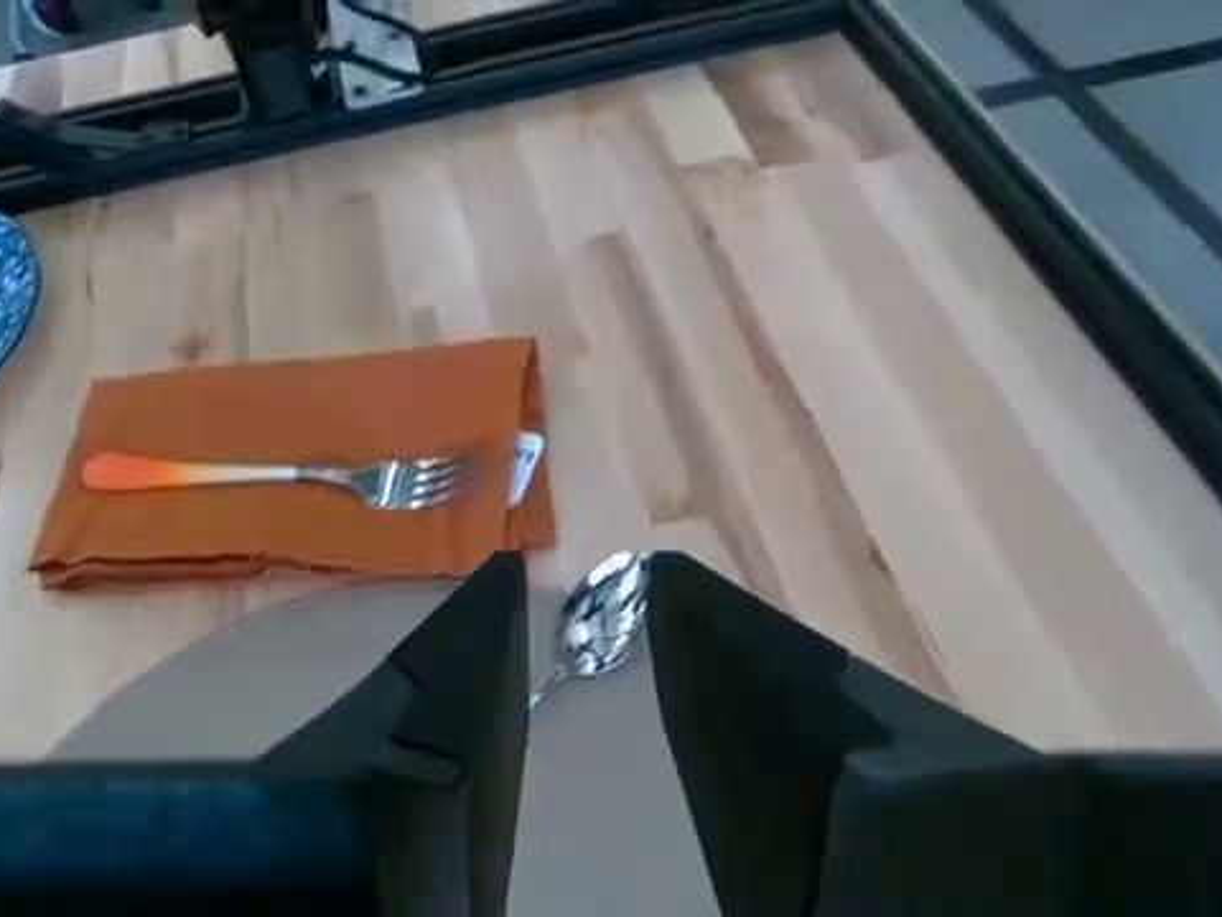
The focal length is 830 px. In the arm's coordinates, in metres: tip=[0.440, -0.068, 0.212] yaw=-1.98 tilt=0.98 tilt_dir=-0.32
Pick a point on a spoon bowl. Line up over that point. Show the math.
Spoon bowl: pixel (596, 607)
Spot straight below the gripper: (626, 871)
Gap right in the picture ≈ -0.005 m
Gap up in the picture ≈ 0.099 m
Picture right, in the arm's axes = (cos(yaw), sin(yaw)) = (cos(-1.98), sin(-1.98)) = (-0.398, -0.917)
Picture up, in the arm's axes = (-sin(yaw), cos(yaw)) = (0.917, -0.398)
Move = gap right · picture right + gap up · picture up = -0.005 · (-0.398, -0.917) + 0.099 · (0.917, -0.398) = (0.093, -0.035) m
Goal = tip + move = (0.440, -0.068) + (0.093, -0.035) = (0.533, -0.103) m
Distance to move = √(0.093² + (-0.035)²) = 0.099 m
Already lined up (within 0.02 m)? 0.099 ≥ 0.02, so no
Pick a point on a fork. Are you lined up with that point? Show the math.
Fork: pixel (299, 477)
Spot straight below the gripper: (626, 871)
Gap right in the picture ≈ -0.137 m
Gap up in the picture ≈ 0.162 m
Picture right, in the arm's axes = (cos(yaw), sin(yaw)) = (cos(-1.98), sin(-1.98)) = (-0.398, -0.917)
Picture up, in the arm's axes = (-sin(yaw), cos(yaw)) = (0.917, -0.398)
Move = gap right · picture right + gap up · picture up = -0.137 · (-0.398, -0.917) + 0.162 · (0.917, -0.398) = (0.203, 0.061) m
Goal = tip + move = (0.440, -0.068) + (0.203, 0.061) = (0.643, -0.007) m
Distance to move = √(0.203² + 0.061²) = 0.212 m
Lined up (within 0.02 m)? 0.212 ≥ 0.02, so no
